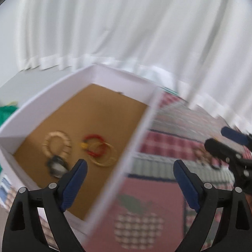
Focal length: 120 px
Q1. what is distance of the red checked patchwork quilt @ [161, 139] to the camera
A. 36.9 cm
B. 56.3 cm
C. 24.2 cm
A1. A.

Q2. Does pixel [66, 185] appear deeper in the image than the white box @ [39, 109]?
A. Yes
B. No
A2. B.

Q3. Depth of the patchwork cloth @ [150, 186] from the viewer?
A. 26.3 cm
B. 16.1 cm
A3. A.

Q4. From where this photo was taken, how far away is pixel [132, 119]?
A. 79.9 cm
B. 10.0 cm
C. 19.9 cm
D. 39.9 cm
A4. D.

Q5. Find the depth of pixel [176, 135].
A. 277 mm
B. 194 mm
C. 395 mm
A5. C.

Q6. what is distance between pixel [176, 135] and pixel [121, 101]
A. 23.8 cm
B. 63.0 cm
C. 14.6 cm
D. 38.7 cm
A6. A.

